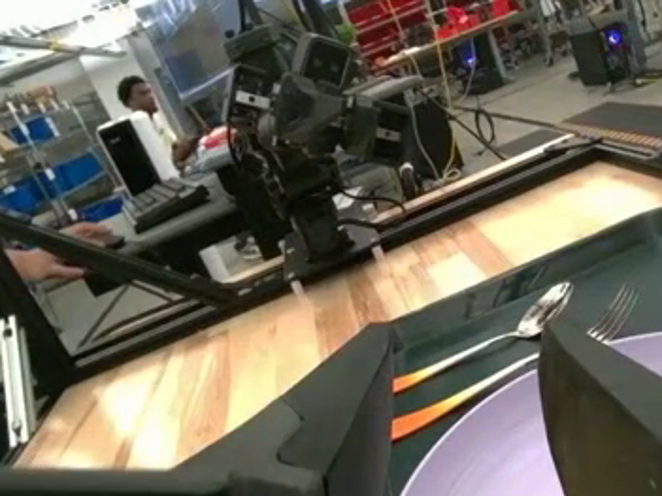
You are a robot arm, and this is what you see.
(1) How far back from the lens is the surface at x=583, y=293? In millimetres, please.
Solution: 467 mm
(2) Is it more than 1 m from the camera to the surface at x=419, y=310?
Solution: No
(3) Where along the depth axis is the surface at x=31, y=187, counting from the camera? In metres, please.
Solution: 4.480 m
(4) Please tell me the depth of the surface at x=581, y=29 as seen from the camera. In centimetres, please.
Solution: 448.6 cm
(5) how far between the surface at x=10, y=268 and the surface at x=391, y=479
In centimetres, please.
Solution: 57.1 cm
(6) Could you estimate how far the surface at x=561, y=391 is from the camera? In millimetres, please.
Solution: 88 mm
